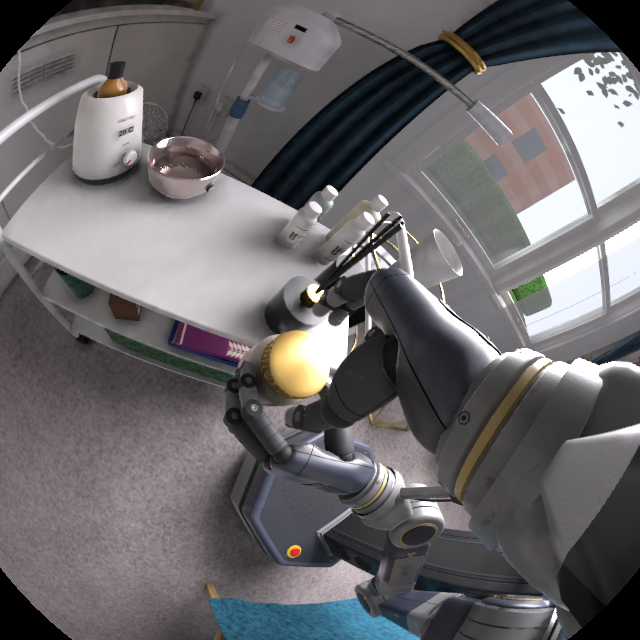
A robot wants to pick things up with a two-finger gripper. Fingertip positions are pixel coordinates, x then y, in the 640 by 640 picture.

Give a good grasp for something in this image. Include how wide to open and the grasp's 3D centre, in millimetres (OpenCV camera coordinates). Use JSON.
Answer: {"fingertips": [[291, 209], [317, 230]], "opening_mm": 57, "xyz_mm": [-25, -162, 372]}

